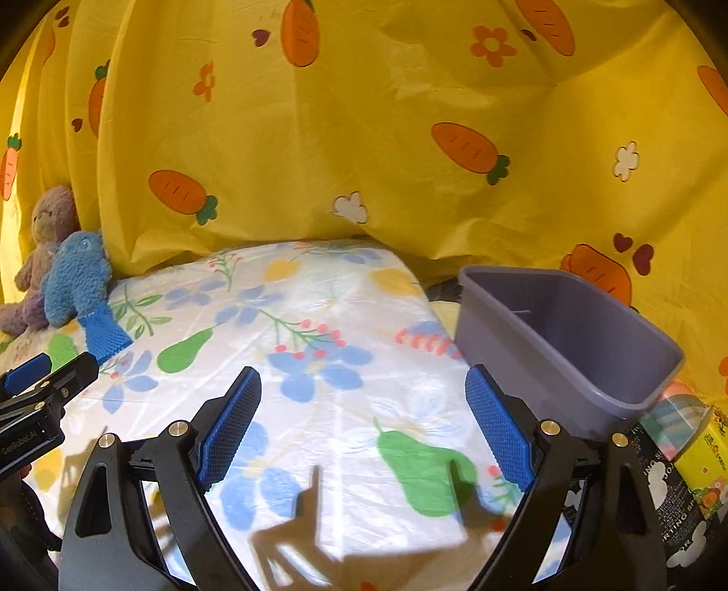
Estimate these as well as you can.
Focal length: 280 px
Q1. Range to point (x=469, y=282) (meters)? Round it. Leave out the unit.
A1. 0.25

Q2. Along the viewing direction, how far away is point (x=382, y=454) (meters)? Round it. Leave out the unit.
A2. 0.19

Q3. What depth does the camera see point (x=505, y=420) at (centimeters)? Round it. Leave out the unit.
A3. 7

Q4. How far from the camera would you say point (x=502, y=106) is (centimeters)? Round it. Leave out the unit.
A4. 38

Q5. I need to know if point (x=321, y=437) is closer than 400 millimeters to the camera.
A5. yep

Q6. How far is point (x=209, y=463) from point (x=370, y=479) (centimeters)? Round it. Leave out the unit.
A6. 14

